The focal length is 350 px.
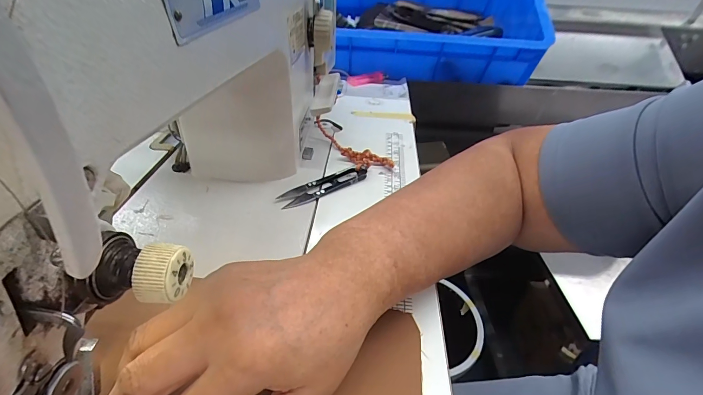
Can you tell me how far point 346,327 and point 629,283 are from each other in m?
0.193

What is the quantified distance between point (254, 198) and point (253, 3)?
18.0 centimetres

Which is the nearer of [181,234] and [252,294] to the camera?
[252,294]

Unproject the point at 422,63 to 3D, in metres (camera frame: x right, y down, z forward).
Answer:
(0.125, -0.237, 0.622)

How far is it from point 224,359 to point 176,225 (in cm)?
18.5

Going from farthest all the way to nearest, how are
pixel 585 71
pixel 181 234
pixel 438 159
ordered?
pixel 438 159 → pixel 585 71 → pixel 181 234

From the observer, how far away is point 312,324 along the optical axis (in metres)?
0.183

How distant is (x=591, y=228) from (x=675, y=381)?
11.0 cm

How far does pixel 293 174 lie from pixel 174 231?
0.131 meters

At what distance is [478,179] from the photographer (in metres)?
0.290

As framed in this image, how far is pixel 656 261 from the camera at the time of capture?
219 millimetres

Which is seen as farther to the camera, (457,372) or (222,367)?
(457,372)

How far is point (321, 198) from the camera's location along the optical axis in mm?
355

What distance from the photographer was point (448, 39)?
1.935 feet

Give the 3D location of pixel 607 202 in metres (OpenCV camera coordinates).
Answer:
(0.182, 0.003, 0.251)

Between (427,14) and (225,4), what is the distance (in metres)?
0.723

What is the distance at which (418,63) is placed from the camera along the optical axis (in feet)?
2.039

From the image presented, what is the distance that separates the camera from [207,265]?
290mm

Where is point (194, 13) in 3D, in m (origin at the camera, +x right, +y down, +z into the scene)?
(-0.071, -0.083, 0.160)

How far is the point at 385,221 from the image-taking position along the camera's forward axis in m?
0.242

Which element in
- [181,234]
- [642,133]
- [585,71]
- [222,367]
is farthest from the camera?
[585,71]

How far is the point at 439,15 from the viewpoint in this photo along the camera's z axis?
2.609 feet

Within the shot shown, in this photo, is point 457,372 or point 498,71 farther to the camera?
point 457,372
